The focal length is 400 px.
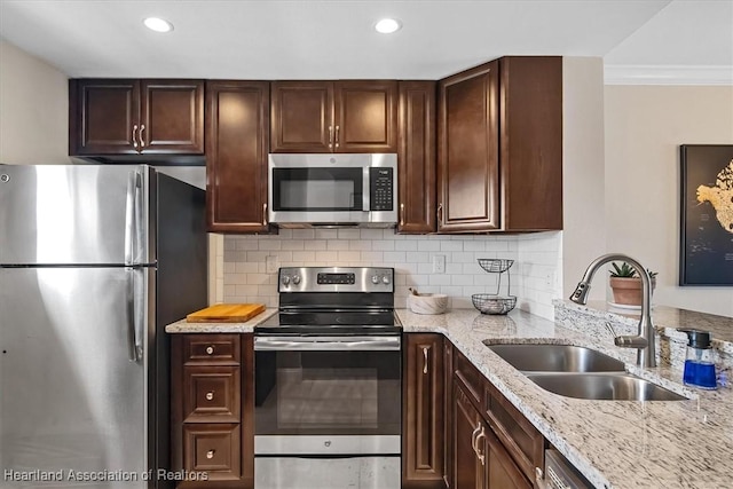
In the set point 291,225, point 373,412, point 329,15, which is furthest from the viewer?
point 291,225

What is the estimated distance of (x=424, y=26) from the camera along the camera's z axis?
69.6 inches

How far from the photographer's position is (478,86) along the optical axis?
7.08 ft

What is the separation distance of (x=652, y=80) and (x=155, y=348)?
11.0ft

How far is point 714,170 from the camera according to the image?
256 centimetres

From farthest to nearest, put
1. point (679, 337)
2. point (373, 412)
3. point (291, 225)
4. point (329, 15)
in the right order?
point (291, 225) → point (373, 412) → point (329, 15) → point (679, 337)

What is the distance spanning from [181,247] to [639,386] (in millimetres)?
2139

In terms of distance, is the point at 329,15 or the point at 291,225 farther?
the point at 291,225

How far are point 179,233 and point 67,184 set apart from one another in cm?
53

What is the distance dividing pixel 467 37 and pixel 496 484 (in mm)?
1838

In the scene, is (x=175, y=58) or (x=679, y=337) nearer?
(x=679, y=337)

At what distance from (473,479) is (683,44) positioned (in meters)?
2.56

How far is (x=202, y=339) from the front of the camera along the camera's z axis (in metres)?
2.05

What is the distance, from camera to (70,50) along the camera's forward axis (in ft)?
6.55

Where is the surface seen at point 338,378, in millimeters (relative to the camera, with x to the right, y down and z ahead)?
(-144, 687, 2037)

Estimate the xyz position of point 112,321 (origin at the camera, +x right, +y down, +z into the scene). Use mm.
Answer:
(-1164, 352, 1823)

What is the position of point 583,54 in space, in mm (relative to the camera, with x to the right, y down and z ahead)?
(1111, -973, 2035)

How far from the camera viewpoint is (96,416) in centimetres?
183

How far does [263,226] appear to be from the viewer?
2332 mm

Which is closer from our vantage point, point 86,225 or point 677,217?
point 86,225

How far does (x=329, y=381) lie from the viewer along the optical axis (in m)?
2.04

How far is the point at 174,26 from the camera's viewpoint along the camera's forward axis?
176 cm

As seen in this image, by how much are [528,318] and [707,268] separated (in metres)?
1.32
